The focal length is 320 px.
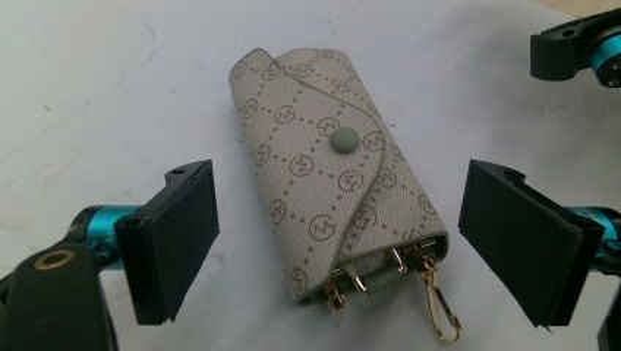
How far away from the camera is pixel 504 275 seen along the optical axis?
0.267 feet

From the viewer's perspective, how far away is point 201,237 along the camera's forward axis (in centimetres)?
9.0

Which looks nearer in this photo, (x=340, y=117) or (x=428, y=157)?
(x=340, y=117)

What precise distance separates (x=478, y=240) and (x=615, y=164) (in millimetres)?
125

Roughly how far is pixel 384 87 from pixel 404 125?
28 millimetres

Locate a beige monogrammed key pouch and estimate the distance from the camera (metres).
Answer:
(333, 176), 0.108 metres

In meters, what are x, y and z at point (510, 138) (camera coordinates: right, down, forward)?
(0.103, -0.019, 0.163)

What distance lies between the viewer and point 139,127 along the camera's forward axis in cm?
15.4

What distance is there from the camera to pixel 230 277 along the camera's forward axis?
0.391 feet

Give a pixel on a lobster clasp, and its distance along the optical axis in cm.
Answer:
(443,310), 11.7 cm

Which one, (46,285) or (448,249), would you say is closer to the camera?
(46,285)

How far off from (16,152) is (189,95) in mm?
80

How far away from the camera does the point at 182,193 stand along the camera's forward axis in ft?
0.264

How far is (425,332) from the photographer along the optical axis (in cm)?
11.3

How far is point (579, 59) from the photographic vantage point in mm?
125

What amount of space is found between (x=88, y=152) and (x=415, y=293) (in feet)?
0.504

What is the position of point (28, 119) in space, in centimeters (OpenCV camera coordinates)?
(-13.7, -2.7, 15.3)

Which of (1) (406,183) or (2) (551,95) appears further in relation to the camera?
(2) (551,95)

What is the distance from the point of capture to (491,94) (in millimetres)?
180
